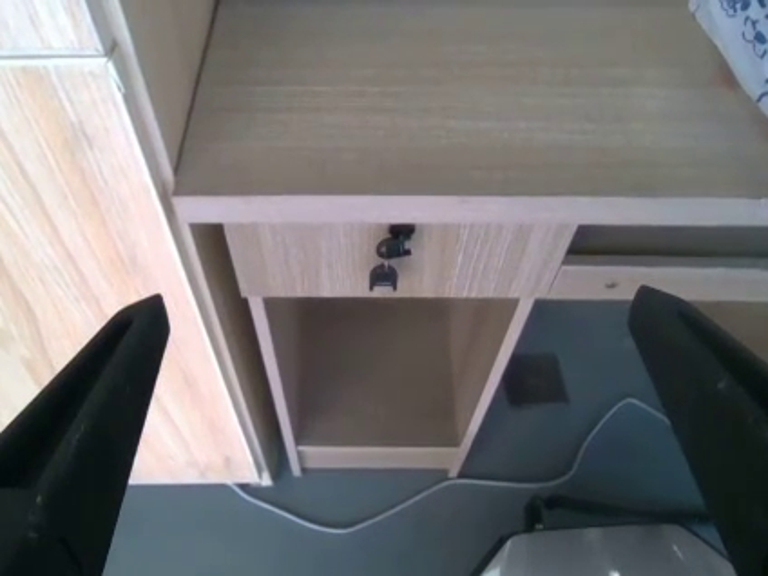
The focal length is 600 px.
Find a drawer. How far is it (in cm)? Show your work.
Pixel: (297, 259)
Edges: (234, 259), (560, 259)
Size in pixels = 560 − 234 = 326 px
Actual size ≈ 28.4 cm
Distance from the camera = focal length × actual size ÷ size in pixels = 600 × 28.4 ÷ 326 = 52.3 cm
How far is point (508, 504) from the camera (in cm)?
101.9
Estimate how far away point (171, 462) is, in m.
0.867
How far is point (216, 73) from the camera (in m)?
0.515
